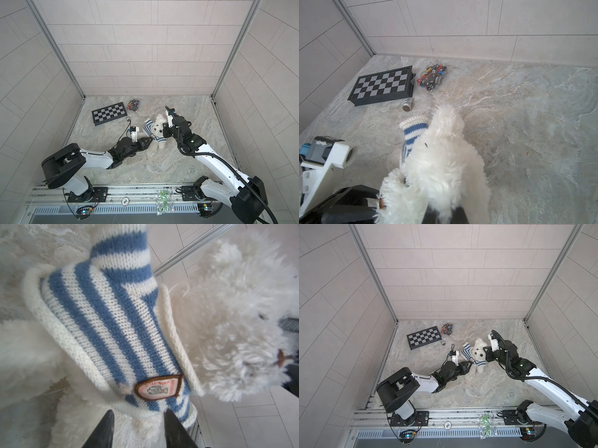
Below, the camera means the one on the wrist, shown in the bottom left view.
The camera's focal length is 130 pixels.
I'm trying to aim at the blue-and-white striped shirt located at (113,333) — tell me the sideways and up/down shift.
1.5 centimeters left, then 5.8 centimeters up
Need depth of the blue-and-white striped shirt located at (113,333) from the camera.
7.9 centimeters
